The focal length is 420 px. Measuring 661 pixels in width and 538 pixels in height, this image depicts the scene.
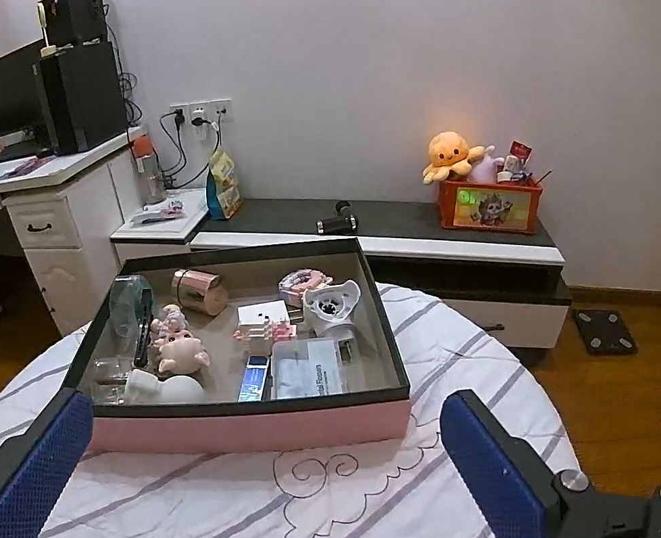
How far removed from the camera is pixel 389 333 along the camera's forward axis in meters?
0.351

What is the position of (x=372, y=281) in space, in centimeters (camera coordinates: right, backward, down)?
(4.1, -40.7, 1.2)

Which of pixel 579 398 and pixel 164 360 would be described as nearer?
pixel 164 360

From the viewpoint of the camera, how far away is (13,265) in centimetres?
195.6

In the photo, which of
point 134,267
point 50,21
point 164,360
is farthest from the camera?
point 50,21

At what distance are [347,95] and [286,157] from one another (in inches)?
12.42

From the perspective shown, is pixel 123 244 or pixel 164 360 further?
pixel 123 244

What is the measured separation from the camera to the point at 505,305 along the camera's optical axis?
120.7cm

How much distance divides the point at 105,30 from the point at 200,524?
5.125 feet

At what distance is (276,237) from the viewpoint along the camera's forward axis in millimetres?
1273

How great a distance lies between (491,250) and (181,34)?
4.143 ft

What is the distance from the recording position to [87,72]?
111.7cm

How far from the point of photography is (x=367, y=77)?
128.6cm

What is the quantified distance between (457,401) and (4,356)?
1.877 metres

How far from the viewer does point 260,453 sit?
0.303m

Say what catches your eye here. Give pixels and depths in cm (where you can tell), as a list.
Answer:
- clear case (309,370)
- low cabinet (407,231): 127.7 cm
- pink box (245,431): 28.8 cm
- white cube (262,316): 40.8 cm
- rose-gold cylinder (198,289): 42.8 cm
- small blue box (255,380): 34.6 cm

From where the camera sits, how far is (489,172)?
1.214 metres

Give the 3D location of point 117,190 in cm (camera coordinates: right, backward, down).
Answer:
(-73.4, -129.9, -28.0)
